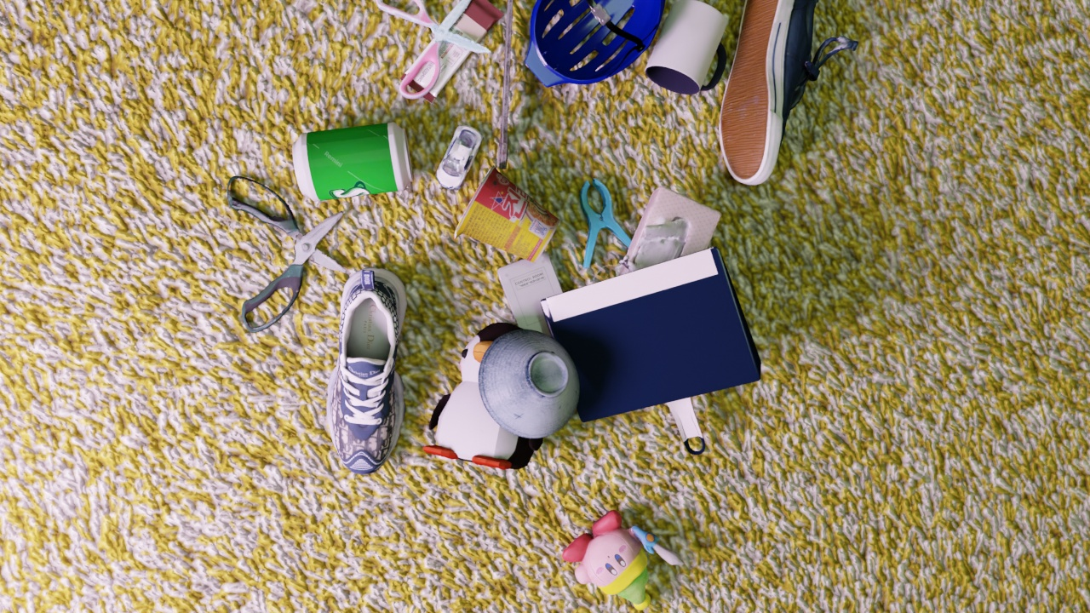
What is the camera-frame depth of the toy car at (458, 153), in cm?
104.8
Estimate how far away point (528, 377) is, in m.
0.913
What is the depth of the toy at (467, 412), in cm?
102.1
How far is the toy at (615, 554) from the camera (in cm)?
105.5
